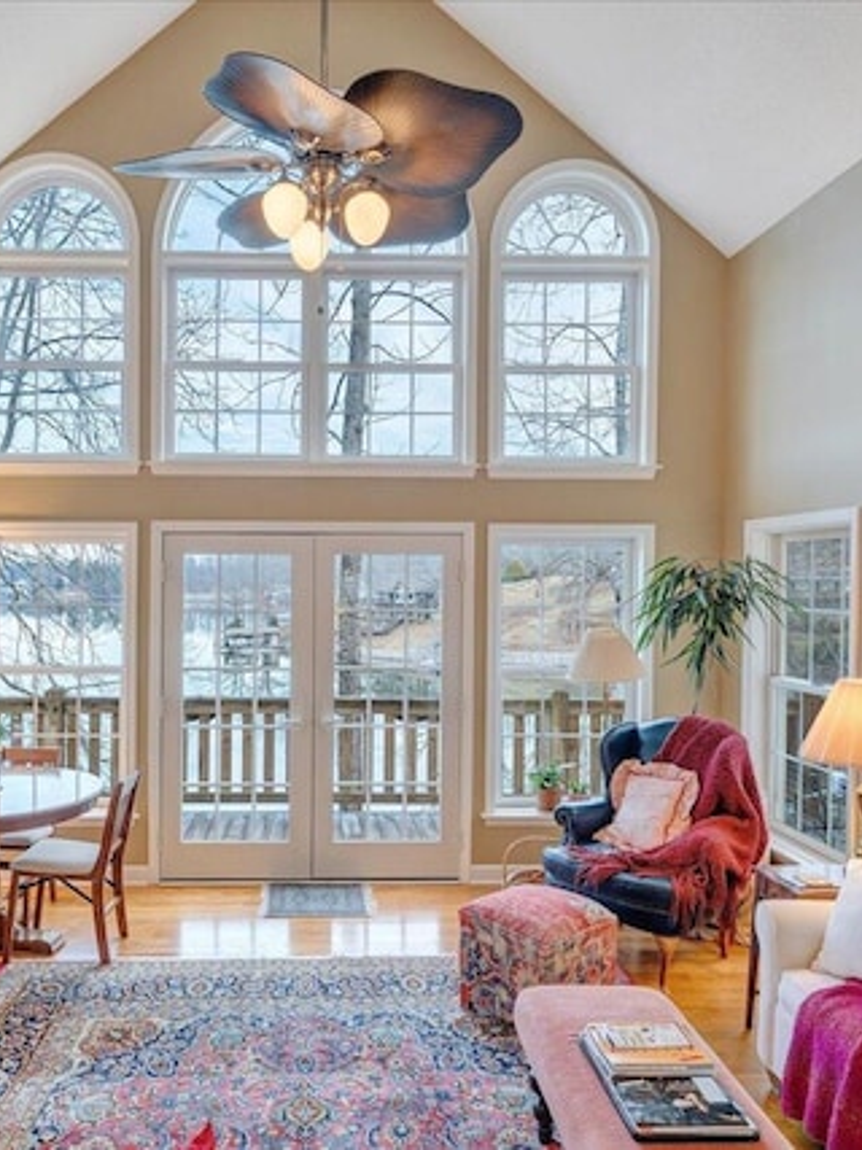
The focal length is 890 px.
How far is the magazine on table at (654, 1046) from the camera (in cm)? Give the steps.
Edge pixels: (586, 1049), (707, 1049)
Real size ≈ 32.7 cm
Size in the image = 707 - 586 = 121 px
Depth = focal length × real size / size in the image = 890 × 32.7 / 121 = 240.5 cm
